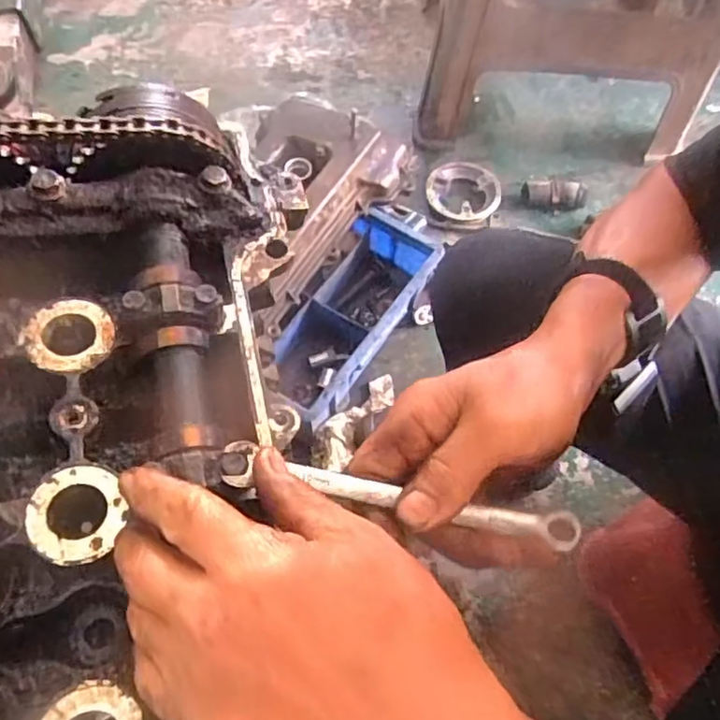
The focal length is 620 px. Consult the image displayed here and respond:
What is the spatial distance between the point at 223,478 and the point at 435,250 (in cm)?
65.0

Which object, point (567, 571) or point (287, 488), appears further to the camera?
point (567, 571)

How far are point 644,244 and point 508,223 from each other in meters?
0.649

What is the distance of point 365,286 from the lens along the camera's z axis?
919 mm

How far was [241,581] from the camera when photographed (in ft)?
0.628

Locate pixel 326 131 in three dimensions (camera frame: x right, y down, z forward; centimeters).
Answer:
(-4.5, -31.0, 84.1)

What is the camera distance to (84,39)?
1.183m

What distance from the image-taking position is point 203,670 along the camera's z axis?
7.58 inches

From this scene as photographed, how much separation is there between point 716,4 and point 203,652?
3.344 feet

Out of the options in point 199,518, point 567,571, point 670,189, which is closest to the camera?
point 199,518

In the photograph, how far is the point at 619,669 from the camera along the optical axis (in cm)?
70.3

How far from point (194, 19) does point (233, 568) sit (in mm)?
1293

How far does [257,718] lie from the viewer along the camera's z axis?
0.191 metres

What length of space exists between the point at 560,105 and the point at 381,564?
1163 millimetres

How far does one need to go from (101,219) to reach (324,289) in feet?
1.851

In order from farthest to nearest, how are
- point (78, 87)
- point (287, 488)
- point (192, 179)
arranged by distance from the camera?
1. point (78, 87)
2. point (192, 179)
3. point (287, 488)

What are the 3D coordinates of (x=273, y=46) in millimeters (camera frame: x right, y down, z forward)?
(-164, -593, 1173)

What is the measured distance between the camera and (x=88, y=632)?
281mm

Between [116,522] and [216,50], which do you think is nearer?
[116,522]

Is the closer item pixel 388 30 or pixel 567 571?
pixel 567 571

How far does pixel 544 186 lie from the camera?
98.3cm

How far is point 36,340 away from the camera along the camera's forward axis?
0.960 ft

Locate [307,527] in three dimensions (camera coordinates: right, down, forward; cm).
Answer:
(-1.9, 6.2, 22.8)
